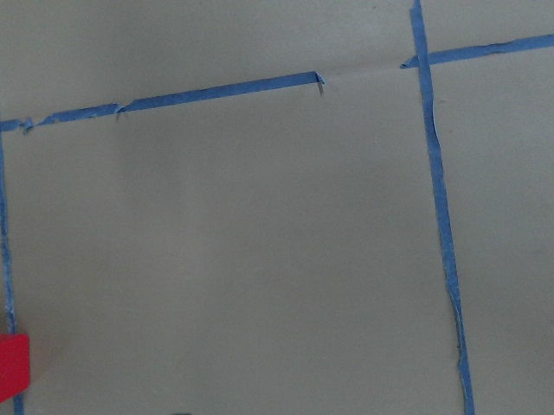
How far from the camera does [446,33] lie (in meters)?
0.339

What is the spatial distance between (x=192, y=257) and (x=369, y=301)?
158 millimetres

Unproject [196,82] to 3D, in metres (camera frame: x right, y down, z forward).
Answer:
(-0.073, -0.112, 0.362)

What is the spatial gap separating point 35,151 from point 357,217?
0.305 m

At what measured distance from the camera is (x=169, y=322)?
14.02 inches

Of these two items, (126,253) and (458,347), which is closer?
(458,347)

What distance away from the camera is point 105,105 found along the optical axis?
0.371 metres

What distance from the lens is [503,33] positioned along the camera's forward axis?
1.096 ft

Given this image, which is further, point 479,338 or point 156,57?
point 156,57

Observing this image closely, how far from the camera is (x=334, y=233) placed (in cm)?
34.3

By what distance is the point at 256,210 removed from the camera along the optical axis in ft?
1.153

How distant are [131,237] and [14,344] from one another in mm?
138

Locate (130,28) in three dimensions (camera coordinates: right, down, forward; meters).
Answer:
(-0.137, -0.166, 0.372)

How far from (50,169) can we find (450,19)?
382 millimetres

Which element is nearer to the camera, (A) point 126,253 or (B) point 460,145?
(B) point 460,145

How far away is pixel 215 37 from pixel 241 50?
0.028 meters

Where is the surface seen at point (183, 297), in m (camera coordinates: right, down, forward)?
(-0.084, 0.082, 0.356)

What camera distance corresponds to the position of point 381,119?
0.343 meters

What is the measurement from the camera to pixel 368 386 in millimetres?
335

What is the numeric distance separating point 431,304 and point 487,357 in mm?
61

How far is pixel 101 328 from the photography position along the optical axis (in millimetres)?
363
